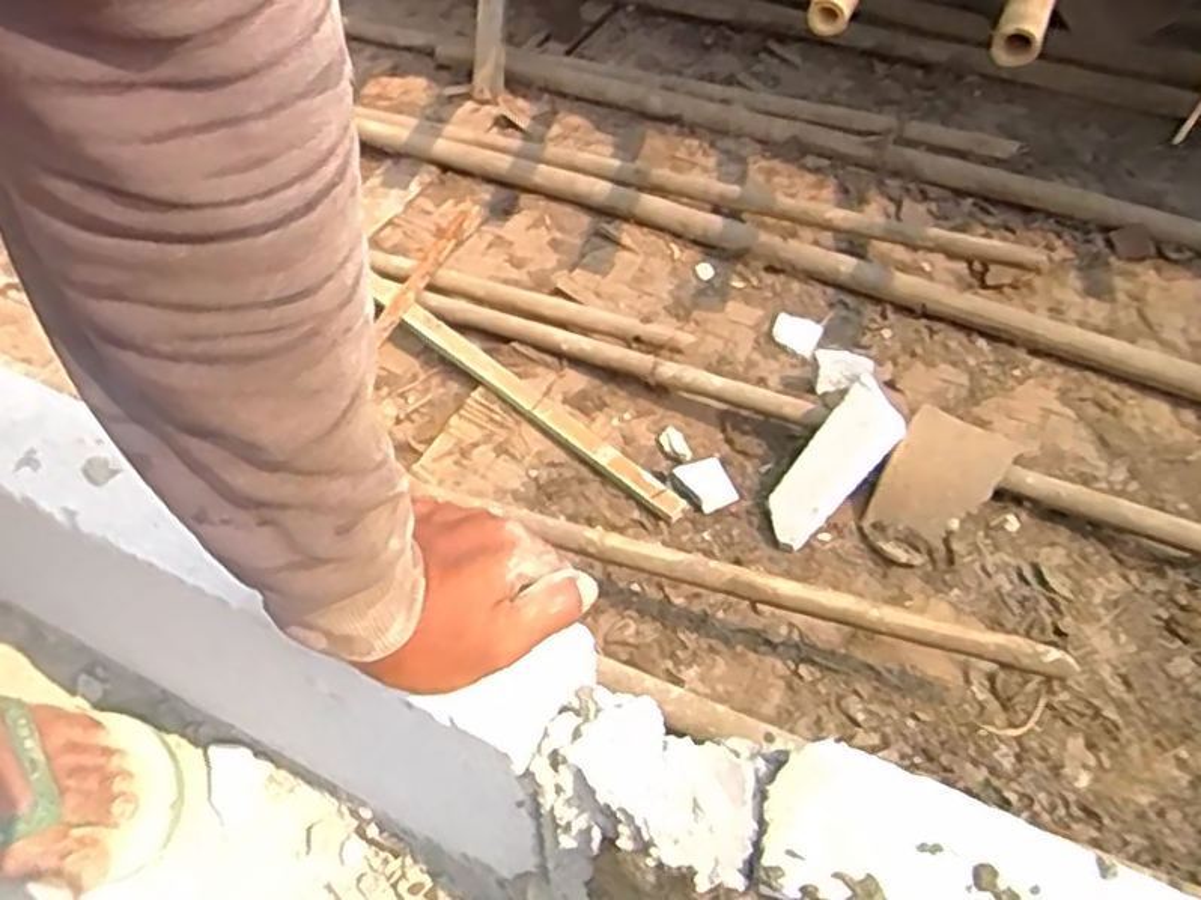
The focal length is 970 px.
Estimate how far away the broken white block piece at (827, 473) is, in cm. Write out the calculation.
Opposite edges: (887, 398), (773, 533)
Physical size ≈ 25.4 cm
Size in the image = √((887 − 773)² + (533 − 398)²) = 177 px
Distance = focal length × physical size / size in the image = 970 × 25.4 / 177 = 139.2 cm
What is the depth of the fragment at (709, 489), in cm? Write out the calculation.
Opposite edges: (692, 461), (717, 511)
Physical size ≈ 8.5 cm
Size in the image = √((717 − 692)² + (511 − 461)²) = 56 px
Distance = focal length × physical size / size in the image = 970 × 8.5 / 56 = 147.2 cm
